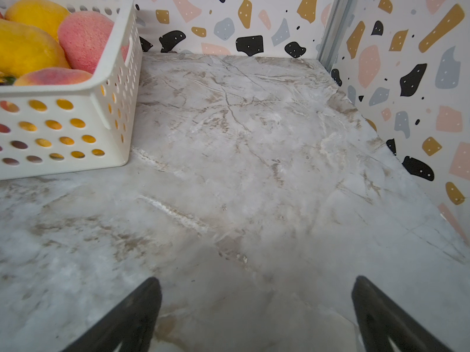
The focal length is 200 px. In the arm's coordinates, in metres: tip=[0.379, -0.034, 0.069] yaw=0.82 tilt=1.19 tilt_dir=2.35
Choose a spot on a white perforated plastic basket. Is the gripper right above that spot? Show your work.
White perforated plastic basket: at (83, 114)
Going straight down, the gripper lands at: (249, 310)
Offset right in the image ≈ -0.127 m
Offset up in the image ≈ 0.096 m
Image right, in the arm's axes = (cos(yaw), sin(yaw)) = (cos(0.82), sin(0.82)) = (0.682, 0.731)
Image up, in the arm's axes = (-sin(yaw), cos(yaw)) = (-0.731, 0.682)
Move = offset right × image right + offset up × image up = -0.127 × (0.682, 0.731) + 0.096 × (-0.731, 0.682) = (-0.157, -0.027) m
New position = tip + move = (0.379, -0.034) + (-0.157, -0.027) = (0.222, -0.061) m
Distance to move = √((-0.157)² + (-0.027)²) = 0.159 m
Lined up (within 0.02 m)? 0.159 ≥ 0.02, so no
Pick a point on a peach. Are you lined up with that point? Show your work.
Peach: at (50, 76)
Going straight down, the gripper lands at: (249, 310)
Offset right in the image ≈ -0.163 m
Offset up in the image ≈ 0.125 m
Image right, in the arm's axes = (cos(yaw), sin(yaw)) = (cos(0.82), sin(0.82)) = (0.682, 0.731)
Image up, in the arm's axes = (-sin(yaw), cos(yaw)) = (-0.731, 0.682)
Move = offset right × image right + offset up × image up = -0.163 × (0.682, 0.731) + 0.125 × (-0.731, 0.682) = (-0.203, -0.034) m
New position = tip + move = (0.379, -0.034) + (-0.203, -0.034) = (0.176, -0.068) m
Distance to move = √((-0.203)² + (-0.034)²) = 0.206 m
Lined up (within 0.02 m)? 0.206 ≥ 0.02, so no
